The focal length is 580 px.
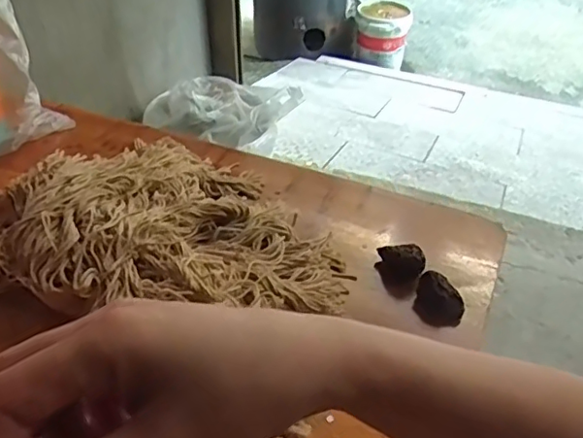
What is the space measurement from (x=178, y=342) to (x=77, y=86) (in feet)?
3.53

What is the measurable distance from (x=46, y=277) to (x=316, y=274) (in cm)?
21.5

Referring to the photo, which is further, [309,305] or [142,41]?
[142,41]

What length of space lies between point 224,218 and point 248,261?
0.07m

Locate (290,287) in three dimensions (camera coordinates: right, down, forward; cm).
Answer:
(-0.1, 5.5, 46.6)

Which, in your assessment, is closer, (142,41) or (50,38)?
(50,38)

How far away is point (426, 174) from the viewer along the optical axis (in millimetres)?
2026

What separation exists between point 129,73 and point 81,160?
0.84 m

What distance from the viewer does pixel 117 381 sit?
19.1 centimetres

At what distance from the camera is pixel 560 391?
0.917ft

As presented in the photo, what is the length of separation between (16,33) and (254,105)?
763 millimetres

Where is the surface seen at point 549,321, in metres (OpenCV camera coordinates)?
(0.605, 0.241, 1.353)

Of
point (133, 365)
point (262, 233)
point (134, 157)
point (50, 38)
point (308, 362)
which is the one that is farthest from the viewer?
point (50, 38)

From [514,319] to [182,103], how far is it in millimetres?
923

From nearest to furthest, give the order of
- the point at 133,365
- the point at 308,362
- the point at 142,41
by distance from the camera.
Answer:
the point at 133,365 < the point at 308,362 < the point at 142,41

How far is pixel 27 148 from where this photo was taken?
2.185 feet

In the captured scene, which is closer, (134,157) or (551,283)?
(134,157)

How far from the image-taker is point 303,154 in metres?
2.05

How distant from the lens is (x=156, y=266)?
17.53 inches

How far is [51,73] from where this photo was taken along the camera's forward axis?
3.568ft

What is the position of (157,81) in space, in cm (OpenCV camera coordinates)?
(-33.2, -34.1, 143.8)

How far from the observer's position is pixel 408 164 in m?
2.07

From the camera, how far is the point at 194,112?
48.08 inches
